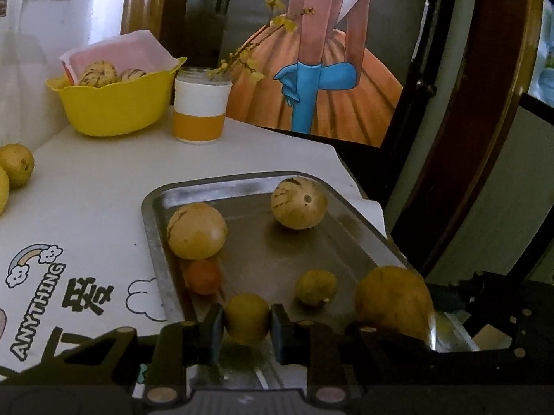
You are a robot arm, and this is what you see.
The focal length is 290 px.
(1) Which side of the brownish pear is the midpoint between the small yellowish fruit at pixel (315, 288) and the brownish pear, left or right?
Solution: Right
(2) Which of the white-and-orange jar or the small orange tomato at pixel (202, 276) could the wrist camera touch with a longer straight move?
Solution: The white-and-orange jar
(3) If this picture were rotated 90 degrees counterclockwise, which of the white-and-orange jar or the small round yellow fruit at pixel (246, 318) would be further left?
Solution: The white-and-orange jar
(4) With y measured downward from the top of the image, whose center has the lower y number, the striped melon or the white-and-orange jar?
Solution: The white-and-orange jar
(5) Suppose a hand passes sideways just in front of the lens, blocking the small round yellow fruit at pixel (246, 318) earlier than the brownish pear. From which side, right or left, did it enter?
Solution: Right
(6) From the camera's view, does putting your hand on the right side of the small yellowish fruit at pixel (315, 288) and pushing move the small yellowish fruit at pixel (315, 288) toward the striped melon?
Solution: Yes
